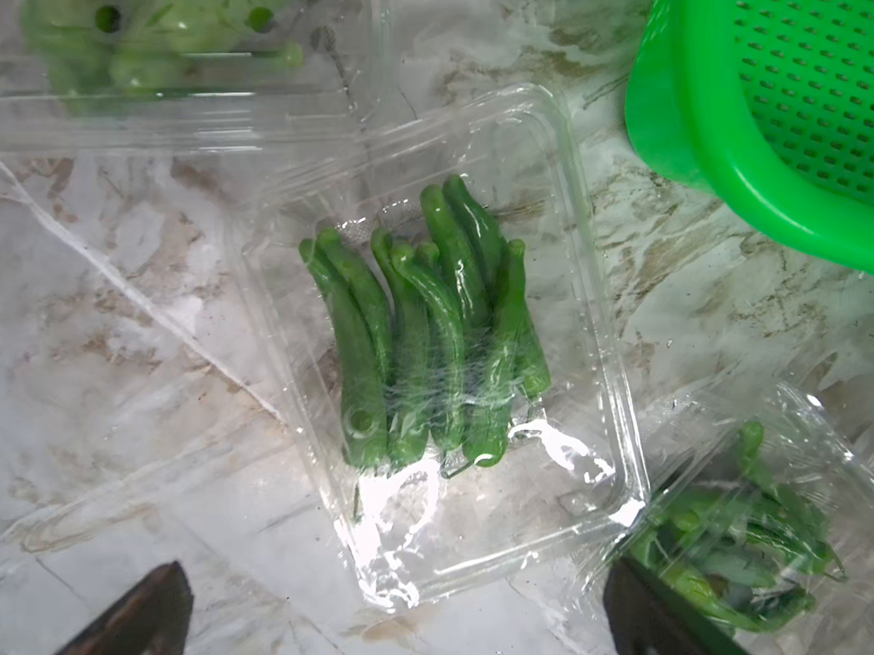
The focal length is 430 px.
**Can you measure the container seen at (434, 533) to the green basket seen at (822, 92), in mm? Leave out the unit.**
290

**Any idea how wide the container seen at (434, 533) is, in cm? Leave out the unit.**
17.8

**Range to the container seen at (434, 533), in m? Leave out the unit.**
0.245

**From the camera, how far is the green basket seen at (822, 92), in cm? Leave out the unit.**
20.9

